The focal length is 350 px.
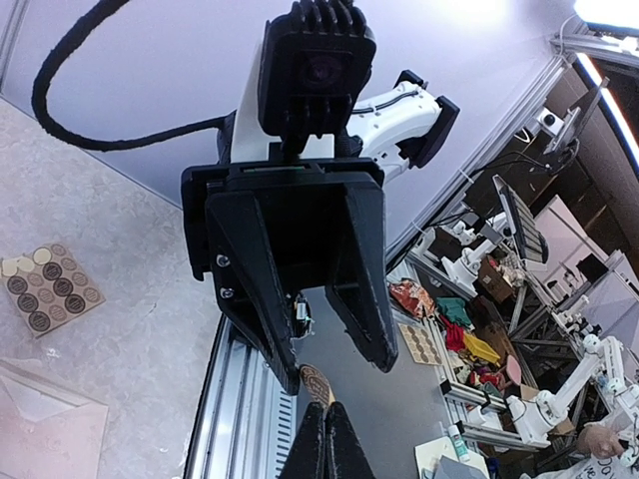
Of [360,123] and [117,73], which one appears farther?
[117,73]

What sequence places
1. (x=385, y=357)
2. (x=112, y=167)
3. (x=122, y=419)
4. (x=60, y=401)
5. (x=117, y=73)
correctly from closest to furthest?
(x=385, y=357), (x=60, y=401), (x=122, y=419), (x=117, y=73), (x=112, y=167)

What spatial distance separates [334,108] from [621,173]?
189.48 inches

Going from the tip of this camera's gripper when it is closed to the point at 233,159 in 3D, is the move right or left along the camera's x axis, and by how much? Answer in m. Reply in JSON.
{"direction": "left", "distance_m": 0.044}

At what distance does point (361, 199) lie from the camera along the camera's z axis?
15.0 cm

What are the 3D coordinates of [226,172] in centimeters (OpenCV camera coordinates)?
(-4.3, -3.1, 15.5)

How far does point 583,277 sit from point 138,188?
12.321 ft

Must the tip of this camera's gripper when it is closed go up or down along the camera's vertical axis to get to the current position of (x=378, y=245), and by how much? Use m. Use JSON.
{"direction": "up", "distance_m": 0.048}

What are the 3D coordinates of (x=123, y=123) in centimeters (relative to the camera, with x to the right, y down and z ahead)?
(-39.9, -23.6, 61.1)

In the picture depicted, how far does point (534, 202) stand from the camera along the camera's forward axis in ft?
13.27

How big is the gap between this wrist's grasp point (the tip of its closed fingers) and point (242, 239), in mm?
70

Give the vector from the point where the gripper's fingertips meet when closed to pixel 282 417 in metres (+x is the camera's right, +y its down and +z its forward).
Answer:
(-0.053, 0.187, 0.337)

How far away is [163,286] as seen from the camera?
477mm

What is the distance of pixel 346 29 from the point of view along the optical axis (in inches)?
3.73

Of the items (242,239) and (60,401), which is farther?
(60,401)

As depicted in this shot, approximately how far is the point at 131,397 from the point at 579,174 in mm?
5153

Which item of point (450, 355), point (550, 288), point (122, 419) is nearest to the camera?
point (122, 419)

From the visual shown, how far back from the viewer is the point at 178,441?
322mm

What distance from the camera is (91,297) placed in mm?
379

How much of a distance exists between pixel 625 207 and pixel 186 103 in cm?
512.9

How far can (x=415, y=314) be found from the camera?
0.82 metres

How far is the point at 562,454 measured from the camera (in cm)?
193.3

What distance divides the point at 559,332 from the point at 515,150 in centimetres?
300.2

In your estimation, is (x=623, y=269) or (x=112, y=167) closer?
(x=112, y=167)

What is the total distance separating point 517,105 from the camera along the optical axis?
0.60 metres

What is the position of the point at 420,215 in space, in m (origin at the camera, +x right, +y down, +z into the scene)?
(0.215, -0.054, 0.738)

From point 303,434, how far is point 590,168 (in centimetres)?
508.7
